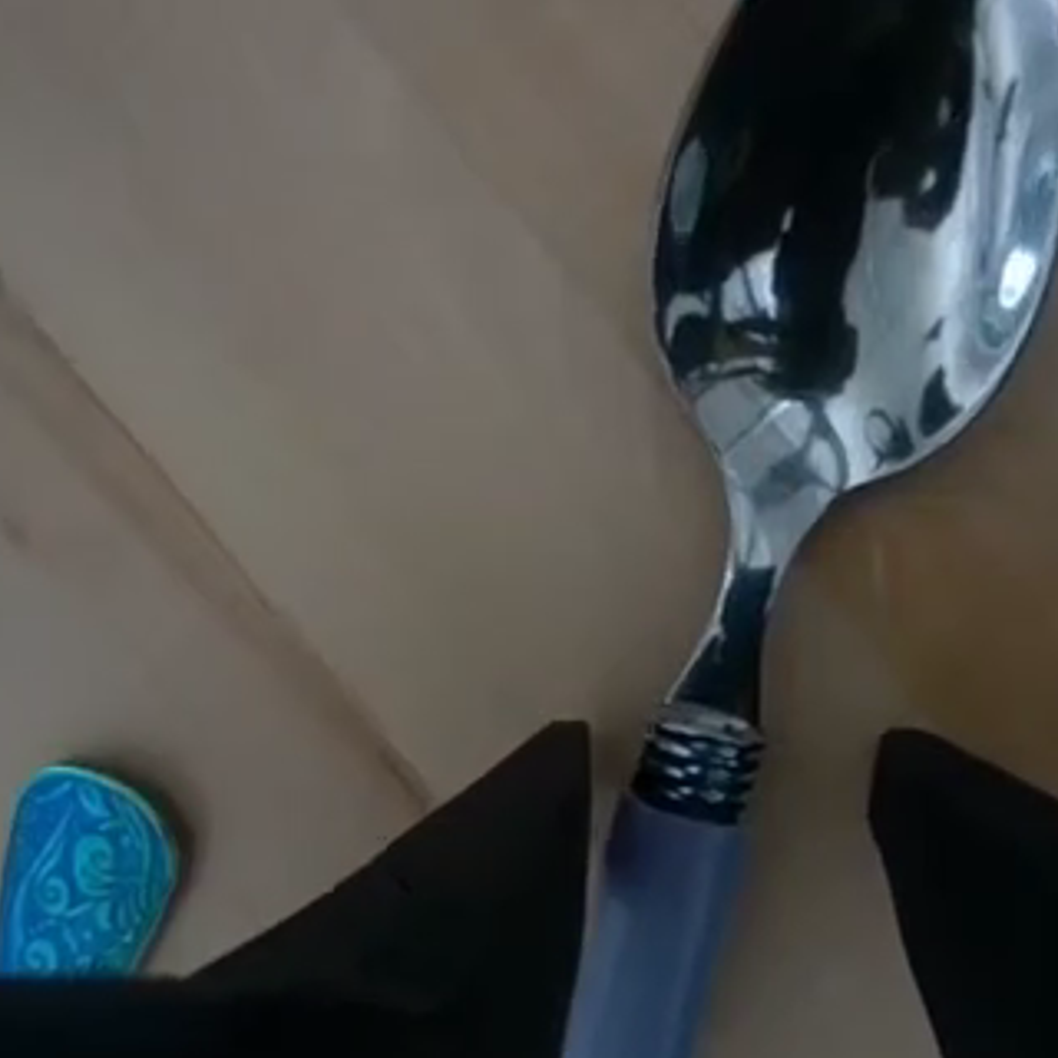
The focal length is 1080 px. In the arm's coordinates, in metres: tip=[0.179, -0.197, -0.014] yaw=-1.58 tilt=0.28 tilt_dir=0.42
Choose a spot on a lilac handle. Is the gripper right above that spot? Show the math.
Lilac handle: pixel (649, 983)
Spot straight below the gripper: (756, 786)
Error right in the image ~ -0.010 m
Error up in the image ~ -0.019 m
Image right, in the arm's axes = (cos(yaw), sin(yaw)) = (cos(-1.58), sin(-1.58)) = (-0.009, -1.000)
Image up, in the arm's axes = (-sin(yaw), cos(yaw)) = (1.000, -0.009)
Move = error right * image right + error up * image up = -0.010 * (-0.009, -1.000) + (-0.019) * (1.000, -0.009) = (-0.019, 0.010) m
Target = tip + move = (0.179, -0.197) + (-0.019, 0.010) = (0.160, -0.187) m
Distance to move = sqrt((-0.019)**2 + 0.010**2) = 0.021 m
Lined up (within 0.02 m)? 0.021 >= 0.02, so no
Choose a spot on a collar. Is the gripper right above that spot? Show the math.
Collar: pixel (702, 765)
Spot straight below the gripper: (756, 786)
Error right in the image ~ -0.005 m
Error up in the image ~ 0.004 m
Image right, in the arm's axes = (cos(yaw), sin(yaw)) = (cos(-1.58), sin(-1.58)) = (-0.009, -1.000)
Image up, in the arm's axes = (-sin(yaw), cos(yaw)) = (1.000, -0.009)
Move = error right * image right + error up * image up = -0.005 * (-0.009, -1.000) + 0.004 * (1.000, -0.009) = (0.004, 0.005) m
Target = tip + move = (0.179, -0.197) + (0.004, 0.005) = (0.183, -0.192) m
Distance to move = sqrt(0.004**2 + 0.005**2) = 0.006 m
Lined up (within 0.02 m)? 0.006 < 0.02, so yes
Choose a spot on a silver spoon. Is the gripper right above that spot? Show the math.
Silver spoon: pixel (867, 223)
Spot straight below the gripper: (756, 786)
Error right in the image ~ 0.010 m
Error up in the image ~ 0.054 m
Image right, in the arm's axes = (cos(yaw), sin(yaw)) = (cos(-1.58), sin(-1.58)) = (-0.009, -1.000)
Image up, in the arm's axes = (-sin(yaw), cos(yaw)) = (1.000, -0.009)
Move = error right * image right + error up * image up = 0.010 * (-0.009, -1.000) + 0.054 * (1.000, -0.009) = (0.054, -0.010) m
Target = tip + move = (0.179, -0.197) + (0.054, -0.010) = (0.233, -0.207) m
Distance to move = sqrt(0.054**2 + (-0.010)**2) = 0.055 m
Lined up (within 0.02 m)? 0.055 >= 0.02, so no
